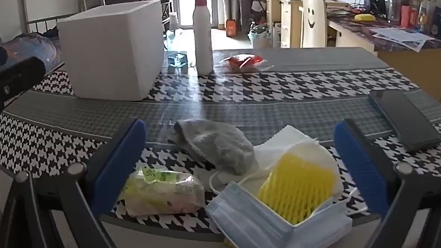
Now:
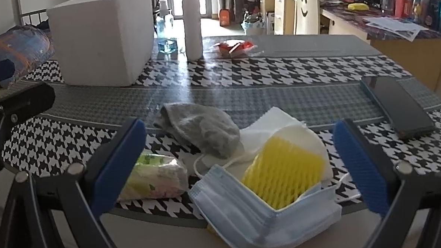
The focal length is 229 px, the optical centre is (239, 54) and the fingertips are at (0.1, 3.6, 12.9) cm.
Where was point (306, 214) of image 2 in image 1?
[320, 228]
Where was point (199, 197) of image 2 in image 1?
[216, 213]
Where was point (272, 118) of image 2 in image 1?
[285, 135]
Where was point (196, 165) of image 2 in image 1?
[212, 181]
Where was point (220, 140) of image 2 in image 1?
[235, 158]
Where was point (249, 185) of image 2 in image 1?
[265, 201]
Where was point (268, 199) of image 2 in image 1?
[283, 213]
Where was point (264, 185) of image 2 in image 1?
[278, 201]
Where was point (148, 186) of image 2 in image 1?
[165, 203]
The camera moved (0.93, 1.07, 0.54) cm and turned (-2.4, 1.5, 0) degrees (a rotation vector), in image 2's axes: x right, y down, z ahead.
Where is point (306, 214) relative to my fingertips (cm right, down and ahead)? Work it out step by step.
Match in image 1: (320, 228)
Lens distortion: too large to triangulate
Depth ≈ 12.7 cm
Right of the camera ≈ 4.8 cm
Down from the camera ≈ 11.3 cm
From the fingertips = (right, down, depth) - fingertips = (4.8, 11.3, 12.7) - (0.1, 3.6, 12.9) = (4.7, 7.7, -0.2) cm
Is that point where the fingertips would close? no
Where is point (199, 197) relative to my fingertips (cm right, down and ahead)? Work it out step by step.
Match in image 1: (216, 213)
Lens distortion: too large to triangulate
Depth ≈ 16.0 cm
Right of the camera ≈ -3.3 cm
Down from the camera ≈ 11.8 cm
From the fingertips = (right, down, depth) - fingertips = (-3.3, 11.8, 16.0) - (0.1, 3.6, 12.9) = (-3.4, 8.2, 3.1) cm
Is that point where the fingertips would close? no
